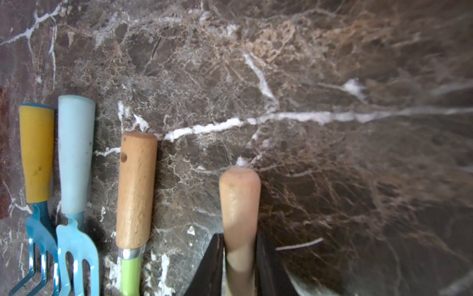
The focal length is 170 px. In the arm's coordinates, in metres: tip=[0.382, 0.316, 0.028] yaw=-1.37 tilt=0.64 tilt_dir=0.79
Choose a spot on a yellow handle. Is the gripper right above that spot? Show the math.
Yellow handle: at (38, 125)
Spot straight below the gripper: (243, 244)
Error right in the picture ≈ -0.230 m
Error up in the picture ≈ 0.077 m
Picture right, in the arm's axes = (cos(yaw), sin(yaw)) = (cos(-1.37), sin(-1.37)) = (0.199, -0.980)
Picture up, in the arm's axes = (-sin(yaw), cos(yaw)) = (0.980, 0.199)
Move = error right * picture right + error up * picture up = -0.230 * (0.199, -0.980) + 0.077 * (0.980, 0.199) = (0.030, 0.241) m
New position = tip + move = (0.382, 0.316) + (0.030, 0.241) = (0.412, 0.557) m
Length of the move = sqrt(0.030^2 + 0.241^2) = 0.243 m
Lined up (within 0.02 m)? 0.243 >= 0.02, so no
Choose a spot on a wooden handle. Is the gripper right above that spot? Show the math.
Wooden handle: at (138, 143)
Spot straight below the gripper: (243, 244)
Error right in the picture ≈ -0.070 m
Error up in the picture ≈ 0.055 m
Picture right, in the arm's axes = (cos(yaw), sin(yaw)) = (cos(-1.37), sin(-1.37)) = (0.199, -0.980)
Picture up, in the arm's axes = (-sin(yaw), cos(yaw)) = (0.980, 0.199)
Move = error right * picture right + error up * picture up = -0.070 * (0.199, -0.980) + 0.055 * (0.980, 0.199) = (0.040, 0.080) m
New position = tip + move = (0.382, 0.316) + (0.040, 0.080) = (0.422, 0.396) m
Length of the move = sqrt(0.040^2 + 0.080^2) = 0.089 m
Lined up (within 0.02 m)? 0.089 >= 0.02, so no
